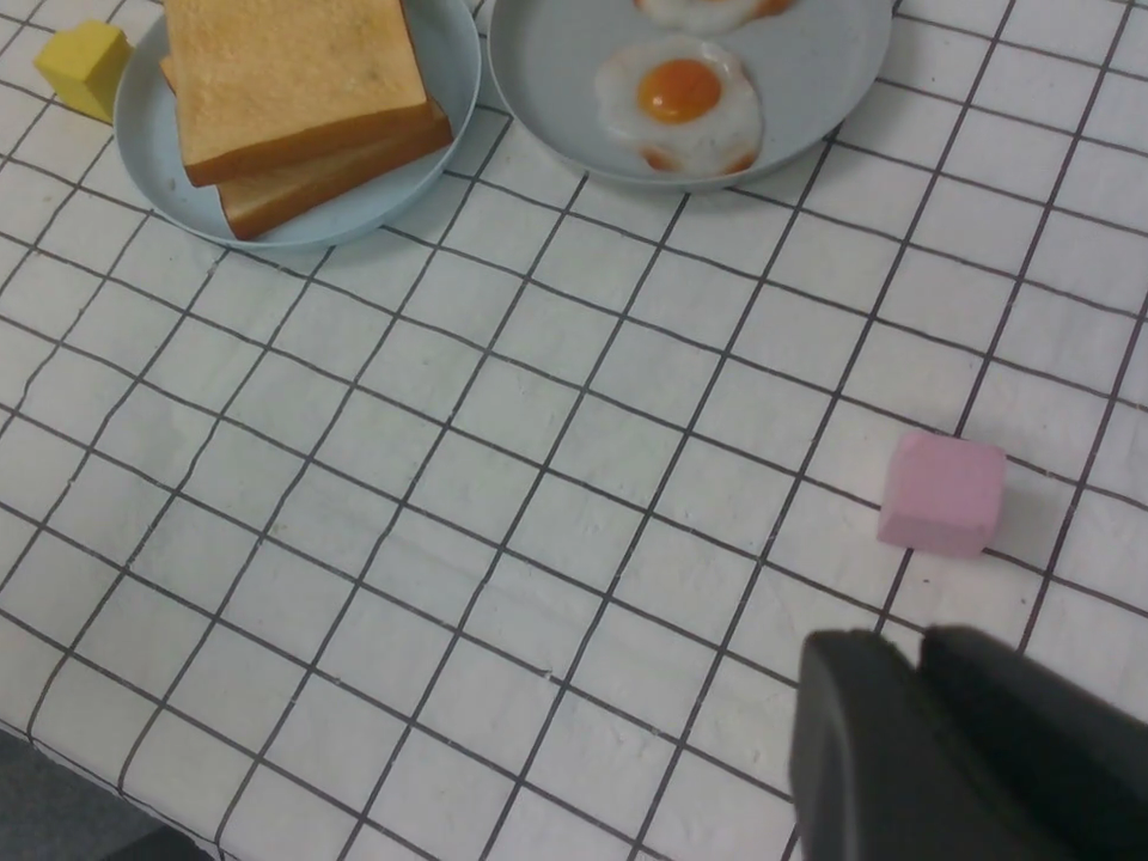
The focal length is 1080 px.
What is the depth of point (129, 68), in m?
0.554
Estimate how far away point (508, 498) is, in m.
0.458
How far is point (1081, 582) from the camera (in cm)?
40.8
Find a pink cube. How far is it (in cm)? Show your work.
Location: (940, 516)
Endpoints: (932, 552), (954, 438)
Size in pixels = sqrt((954 - 932)**2 + (552 - 438)**2) = 116 px
Actual size ~ 4.4 cm
Depth = focal length * actual size / size in pixels = 1080 * 4.4 / 116 = 41.0 cm
